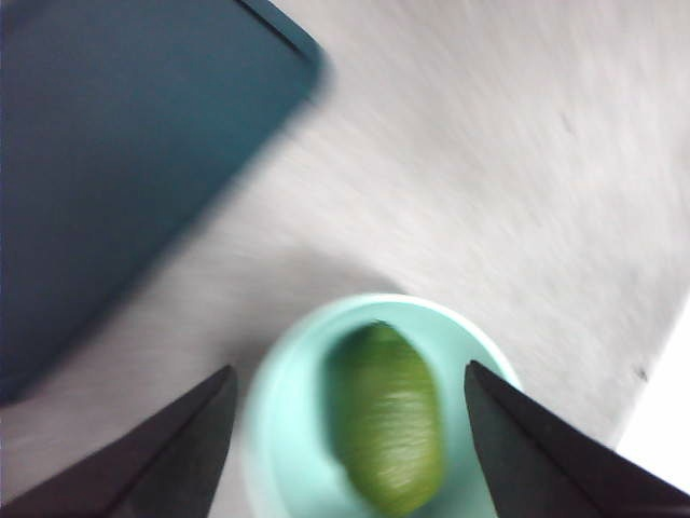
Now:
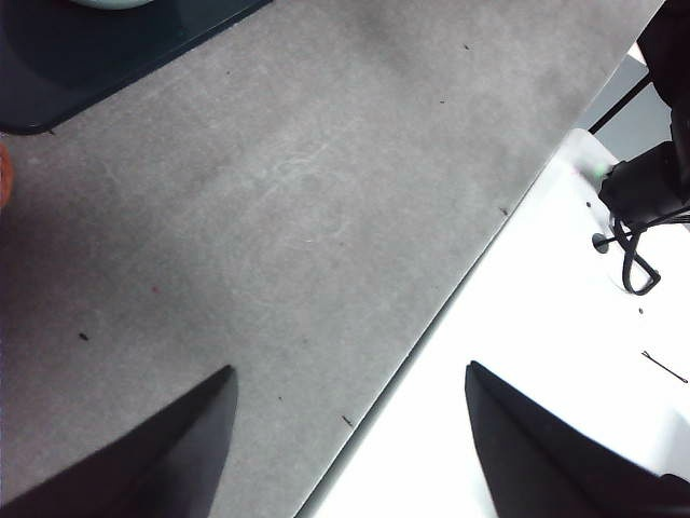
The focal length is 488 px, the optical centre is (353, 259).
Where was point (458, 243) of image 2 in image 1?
hidden
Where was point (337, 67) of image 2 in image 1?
[389, 209]
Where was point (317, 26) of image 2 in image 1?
[359, 157]
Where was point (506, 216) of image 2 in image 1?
[643, 381]
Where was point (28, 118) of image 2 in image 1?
[8, 384]
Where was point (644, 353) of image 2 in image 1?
out of view
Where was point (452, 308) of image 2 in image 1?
out of view
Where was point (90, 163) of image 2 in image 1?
[82, 427]
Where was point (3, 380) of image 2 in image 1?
out of view
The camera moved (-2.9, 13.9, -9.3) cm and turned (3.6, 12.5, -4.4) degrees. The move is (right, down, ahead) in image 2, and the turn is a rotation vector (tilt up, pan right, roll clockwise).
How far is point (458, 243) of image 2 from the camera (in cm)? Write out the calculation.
Same point in image 1: hidden, so can't triangulate
Depth ~ 38.4 cm
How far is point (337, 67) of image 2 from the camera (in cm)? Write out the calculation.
Same point in image 1: (389, 209)
Lens distortion: small
Corrected for the turn = (389, 209) rotated by (-3.6, -12.5, 4.4) degrees = (285, 238)
Disparity in y = 238 - 67 = 171 px
Pixels from centre = 238 - 259 = -21 px
Depth = (focal length * move down - pixels from centre * move ahead) / disparity = (488 * 13.9 - (-21) * (-9.3)) / 171 = (6783.2 - 195.3) / 171 = 6587.9 / 171 = 38.5 cm
